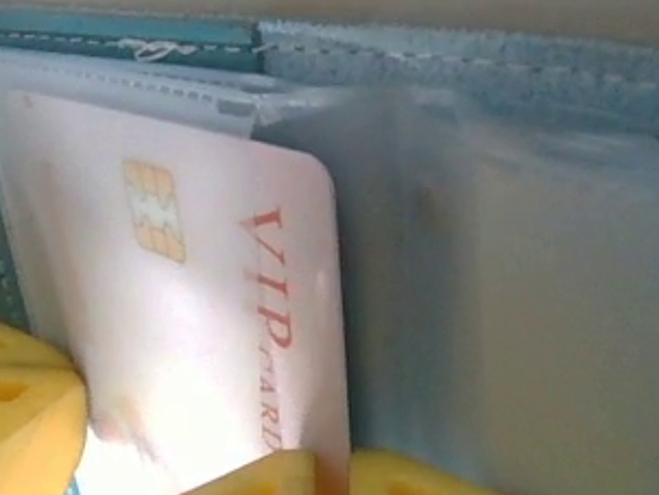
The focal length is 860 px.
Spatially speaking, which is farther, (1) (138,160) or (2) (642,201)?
(1) (138,160)

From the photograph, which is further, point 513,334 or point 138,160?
point 138,160

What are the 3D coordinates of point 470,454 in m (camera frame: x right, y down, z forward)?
(0.013, 0.019, 0.083)

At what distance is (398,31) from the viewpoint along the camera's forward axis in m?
0.078

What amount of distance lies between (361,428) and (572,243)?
35 mm

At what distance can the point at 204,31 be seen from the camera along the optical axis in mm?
88

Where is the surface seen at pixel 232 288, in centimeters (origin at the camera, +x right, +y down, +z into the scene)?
(-1.0, 0.4, 9.2)

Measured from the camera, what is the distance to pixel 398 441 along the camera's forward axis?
9.0 centimetres

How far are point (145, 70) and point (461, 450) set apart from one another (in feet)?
0.167

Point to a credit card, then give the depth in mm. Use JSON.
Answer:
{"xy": [201, 291], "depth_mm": 96}

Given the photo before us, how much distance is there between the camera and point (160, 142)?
0.301ft

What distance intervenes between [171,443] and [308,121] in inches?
2.16

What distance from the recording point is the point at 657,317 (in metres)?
0.065

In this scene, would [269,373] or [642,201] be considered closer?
[642,201]

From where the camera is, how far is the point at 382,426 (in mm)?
90

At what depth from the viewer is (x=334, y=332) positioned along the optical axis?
3.24 inches

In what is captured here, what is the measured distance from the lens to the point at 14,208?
0.388 feet
